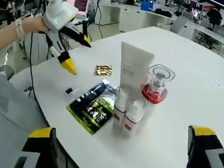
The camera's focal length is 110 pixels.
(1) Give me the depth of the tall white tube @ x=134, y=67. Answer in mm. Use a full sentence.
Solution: The tall white tube @ x=134, y=67 sits 180 mm from the camera.
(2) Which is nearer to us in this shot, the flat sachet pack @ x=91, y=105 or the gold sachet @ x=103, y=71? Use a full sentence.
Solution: When the flat sachet pack @ x=91, y=105 and the gold sachet @ x=103, y=71 are compared by distance to the camera, the closer is the flat sachet pack.
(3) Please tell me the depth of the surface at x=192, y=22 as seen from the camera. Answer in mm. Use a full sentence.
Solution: The estimated depth of the surface at x=192, y=22 from the camera is 2241 mm.
